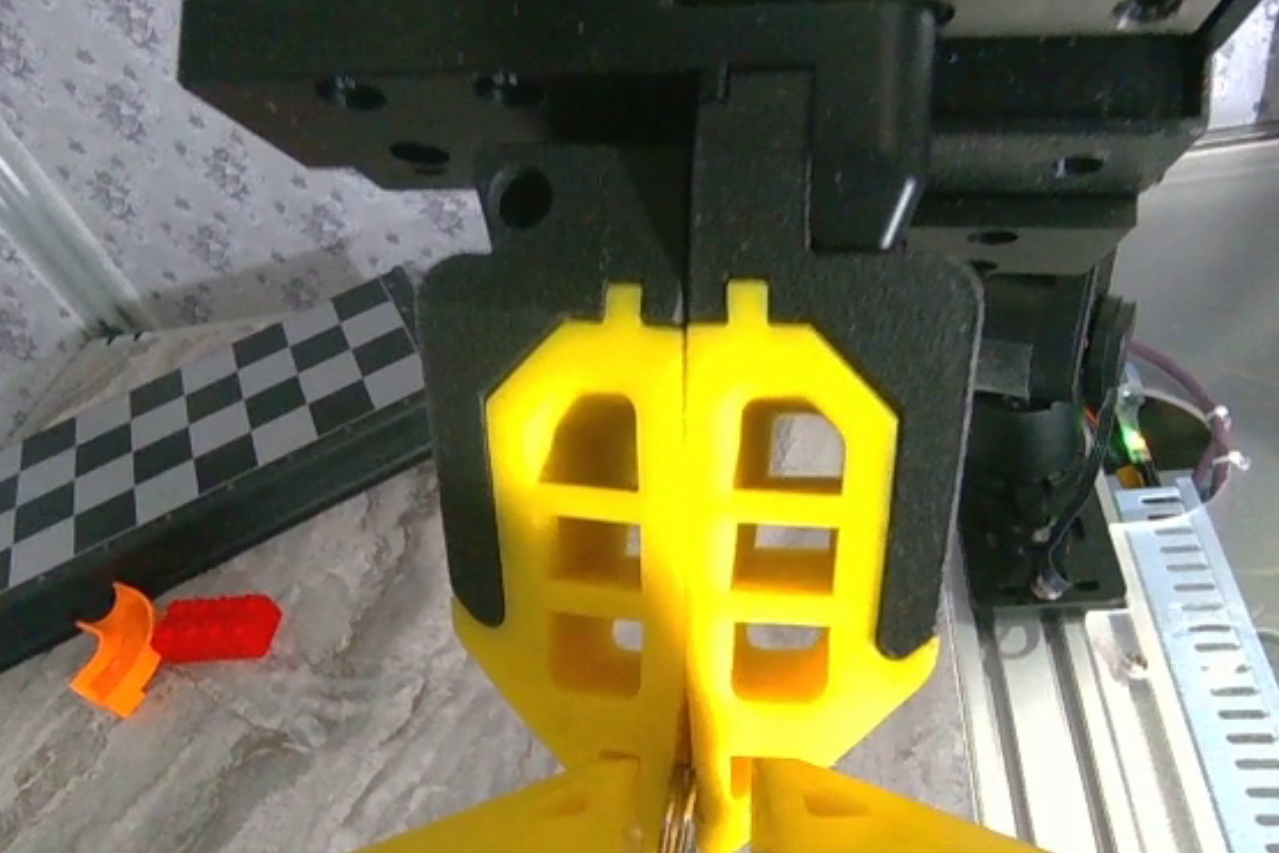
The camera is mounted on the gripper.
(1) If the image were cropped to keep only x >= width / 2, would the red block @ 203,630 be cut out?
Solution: yes
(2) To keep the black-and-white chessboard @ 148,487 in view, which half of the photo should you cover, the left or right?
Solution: right
